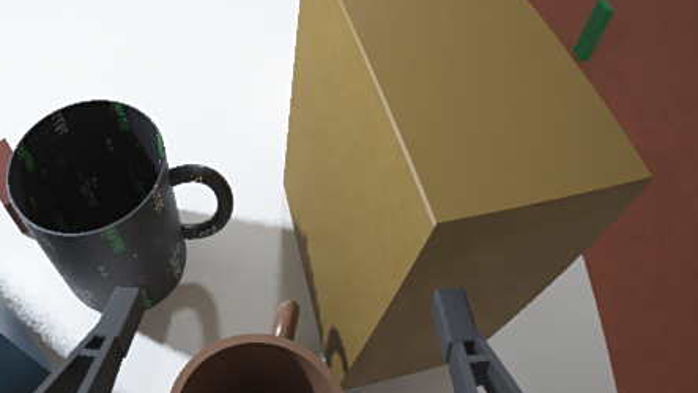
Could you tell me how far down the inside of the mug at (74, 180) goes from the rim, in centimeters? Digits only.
9.6
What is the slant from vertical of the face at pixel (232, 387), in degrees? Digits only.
4
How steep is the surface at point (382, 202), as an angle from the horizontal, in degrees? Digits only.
90
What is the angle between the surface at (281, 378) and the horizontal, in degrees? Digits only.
86
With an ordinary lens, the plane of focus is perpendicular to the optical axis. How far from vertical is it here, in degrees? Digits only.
55
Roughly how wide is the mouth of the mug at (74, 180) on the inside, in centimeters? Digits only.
8.3
